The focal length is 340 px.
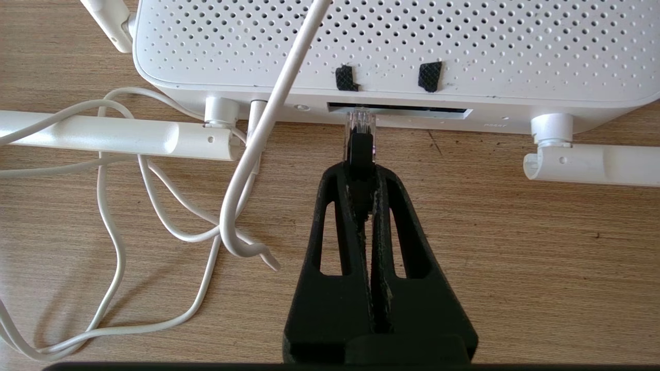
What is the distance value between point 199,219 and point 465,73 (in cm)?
14.6

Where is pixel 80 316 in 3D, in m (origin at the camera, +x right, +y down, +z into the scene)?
(-0.134, 0.067, 0.177)

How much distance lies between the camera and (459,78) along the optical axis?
0.134 metres

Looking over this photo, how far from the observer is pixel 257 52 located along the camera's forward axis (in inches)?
5.57

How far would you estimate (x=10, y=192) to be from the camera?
19.2 centimetres

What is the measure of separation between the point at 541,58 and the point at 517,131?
0.037m

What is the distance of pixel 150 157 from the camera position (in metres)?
0.184

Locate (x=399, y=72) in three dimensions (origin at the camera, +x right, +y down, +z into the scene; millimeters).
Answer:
(28, -48, 136)

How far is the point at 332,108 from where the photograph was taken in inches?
6.16

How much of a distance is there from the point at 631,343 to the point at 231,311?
17.7 cm

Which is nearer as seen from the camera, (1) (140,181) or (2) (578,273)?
(2) (578,273)

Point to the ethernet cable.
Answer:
(359, 150)

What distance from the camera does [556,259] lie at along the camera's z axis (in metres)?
0.146

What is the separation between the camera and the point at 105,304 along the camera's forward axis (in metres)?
0.172

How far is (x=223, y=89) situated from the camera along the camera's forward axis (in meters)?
0.143

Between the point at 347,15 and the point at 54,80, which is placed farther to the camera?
the point at 54,80

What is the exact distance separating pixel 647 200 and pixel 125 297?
0.846 ft
